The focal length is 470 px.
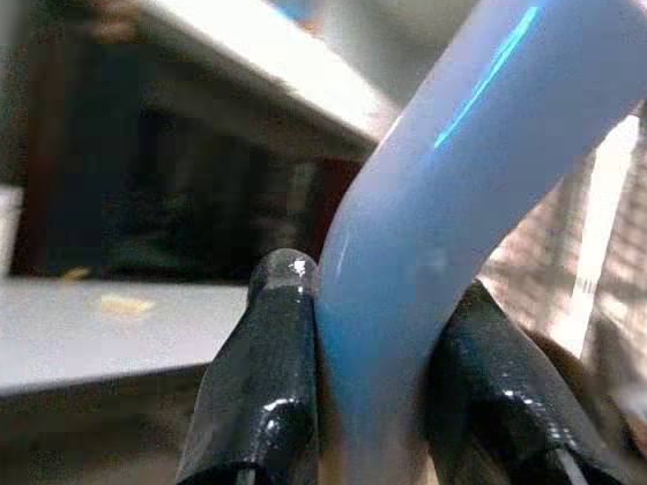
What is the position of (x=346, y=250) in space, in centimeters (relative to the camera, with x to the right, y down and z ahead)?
(0.3, 0.1, 6.5)

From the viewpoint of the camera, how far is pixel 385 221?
6.2 centimetres

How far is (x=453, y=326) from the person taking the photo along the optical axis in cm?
6.6

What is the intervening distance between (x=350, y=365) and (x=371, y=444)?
0.01 meters

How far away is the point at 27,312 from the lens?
0.88m

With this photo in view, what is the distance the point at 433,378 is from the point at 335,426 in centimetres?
1.7

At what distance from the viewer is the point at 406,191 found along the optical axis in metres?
0.06

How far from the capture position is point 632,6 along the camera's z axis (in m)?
0.07

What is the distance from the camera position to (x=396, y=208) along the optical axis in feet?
0.20

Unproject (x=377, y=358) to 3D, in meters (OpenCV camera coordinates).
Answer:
(0.008, 0.017, 0.067)

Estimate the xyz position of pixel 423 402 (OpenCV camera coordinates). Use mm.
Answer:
(15, 24, 70)

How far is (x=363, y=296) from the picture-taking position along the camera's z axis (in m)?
0.06

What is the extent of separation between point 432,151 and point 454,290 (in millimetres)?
19

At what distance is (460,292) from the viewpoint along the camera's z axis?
2.55 inches

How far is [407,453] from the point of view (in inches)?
2.88

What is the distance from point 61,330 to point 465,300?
0.94m
